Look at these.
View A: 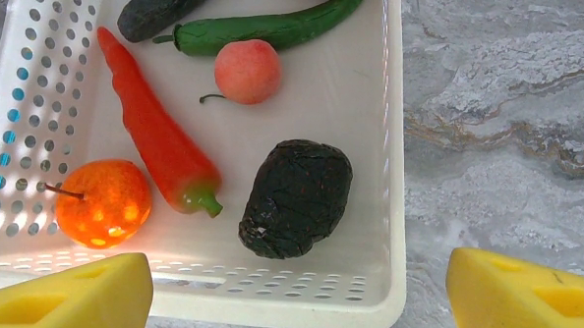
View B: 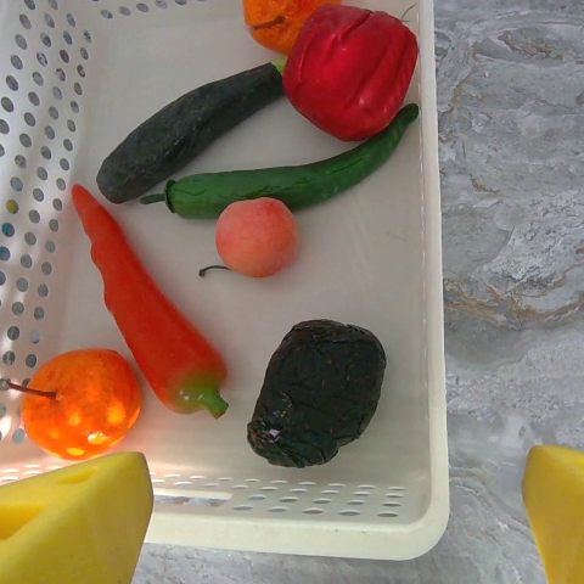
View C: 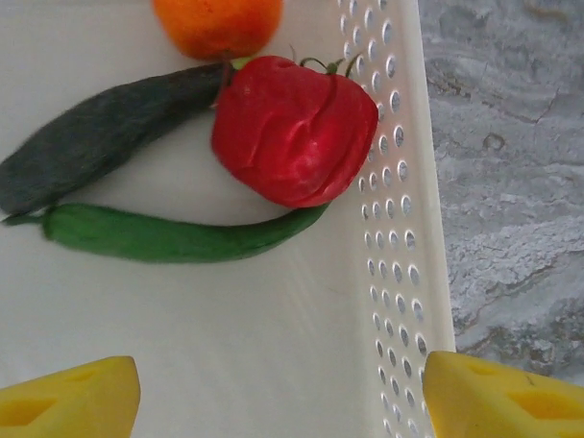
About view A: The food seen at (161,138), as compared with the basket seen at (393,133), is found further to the left in the image.
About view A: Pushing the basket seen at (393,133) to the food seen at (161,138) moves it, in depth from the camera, farther
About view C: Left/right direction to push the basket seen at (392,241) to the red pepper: left.
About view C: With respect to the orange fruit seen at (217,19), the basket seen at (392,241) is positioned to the right in the frame.
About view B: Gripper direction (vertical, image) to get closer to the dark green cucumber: up.
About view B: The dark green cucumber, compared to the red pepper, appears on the left side in the image.
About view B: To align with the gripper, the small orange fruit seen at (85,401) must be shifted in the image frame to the right.
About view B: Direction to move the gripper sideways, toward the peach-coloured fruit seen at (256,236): left.
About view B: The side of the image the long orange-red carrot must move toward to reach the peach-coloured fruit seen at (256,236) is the right.
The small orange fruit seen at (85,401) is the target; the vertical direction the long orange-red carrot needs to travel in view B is down.
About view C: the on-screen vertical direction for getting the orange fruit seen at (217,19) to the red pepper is down
